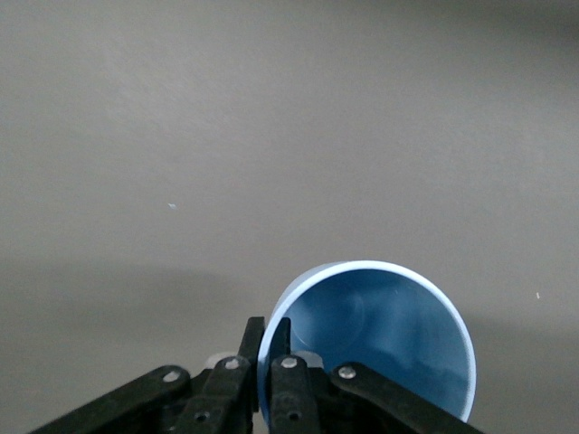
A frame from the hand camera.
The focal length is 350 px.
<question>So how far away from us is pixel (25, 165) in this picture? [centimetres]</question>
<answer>41.0 centimeters</answer>
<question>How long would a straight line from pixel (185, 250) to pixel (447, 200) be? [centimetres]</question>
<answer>31.4 centimeters</answer>
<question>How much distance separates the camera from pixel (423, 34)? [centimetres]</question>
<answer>40.1 centimeters</answer>
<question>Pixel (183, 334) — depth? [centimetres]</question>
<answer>41.9 centimeters</answer>
